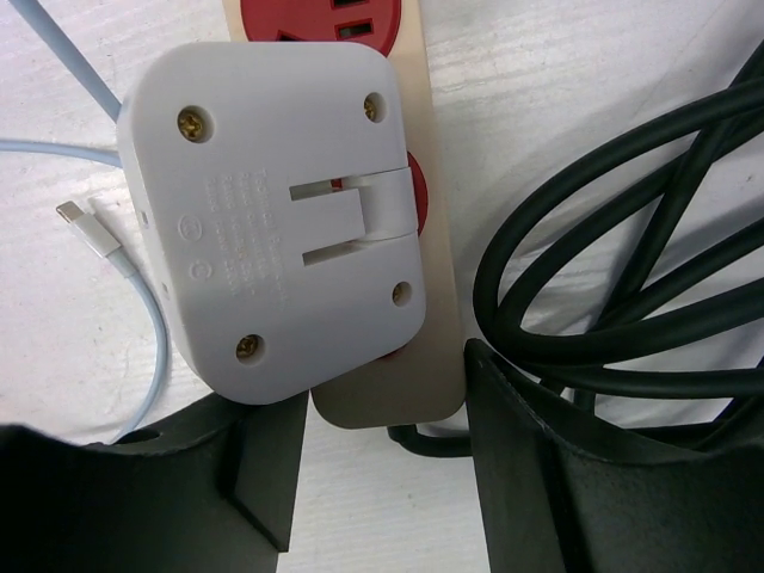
* **the white charger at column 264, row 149 range from camera:** 3.1 inches
* **the beige power strip lateral offset from the jaws:** 0.3 inches right
* **the white charger L-R distance from jaws:** 0.8 inches left
